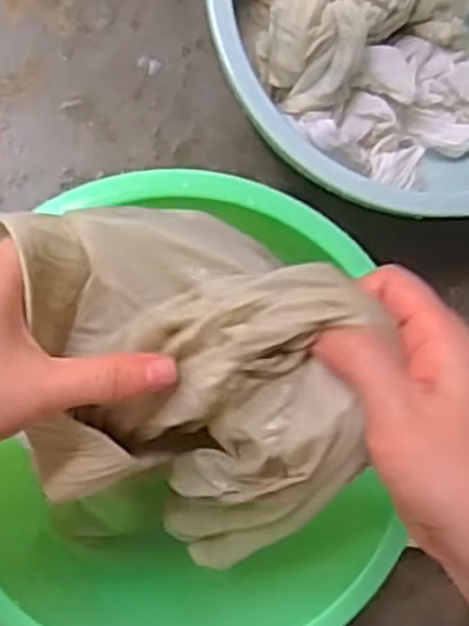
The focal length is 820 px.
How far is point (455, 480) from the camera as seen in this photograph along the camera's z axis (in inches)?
11.84

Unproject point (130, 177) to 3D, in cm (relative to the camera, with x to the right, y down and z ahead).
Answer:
(-6.3, -8.0, 49.7)

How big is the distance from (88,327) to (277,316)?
4.34 inches

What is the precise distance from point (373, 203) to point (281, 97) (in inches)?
6.11

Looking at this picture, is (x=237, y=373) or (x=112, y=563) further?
(x=112, y=563)

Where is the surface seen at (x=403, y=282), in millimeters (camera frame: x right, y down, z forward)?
(69, -12, 341)

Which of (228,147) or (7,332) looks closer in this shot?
(7,332)

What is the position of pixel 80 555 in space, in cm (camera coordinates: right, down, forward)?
(-11.4, 18.0, 58.7)

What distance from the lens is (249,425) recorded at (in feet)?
1.151

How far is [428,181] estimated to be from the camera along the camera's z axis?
82.3cm

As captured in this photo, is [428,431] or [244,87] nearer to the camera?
[428,431]

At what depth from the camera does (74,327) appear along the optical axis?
0.395 metres

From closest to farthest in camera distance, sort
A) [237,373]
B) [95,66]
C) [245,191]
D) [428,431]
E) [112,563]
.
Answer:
1. [428,431]
2. [237,373]
3. [245,191]
4. [112,563]
5. [95,66]

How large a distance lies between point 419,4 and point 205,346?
1.772ft

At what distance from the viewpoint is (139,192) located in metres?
0.495

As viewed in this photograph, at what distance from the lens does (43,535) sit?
600mm

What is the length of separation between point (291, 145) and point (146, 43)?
221 millimetres

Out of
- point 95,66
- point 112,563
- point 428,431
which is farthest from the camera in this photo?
point 95,66

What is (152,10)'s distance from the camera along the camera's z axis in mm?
785

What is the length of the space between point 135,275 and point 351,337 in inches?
4.35

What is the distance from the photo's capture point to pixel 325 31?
0.710 metres

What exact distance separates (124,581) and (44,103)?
17.39 inches

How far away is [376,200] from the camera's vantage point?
2.158 ft
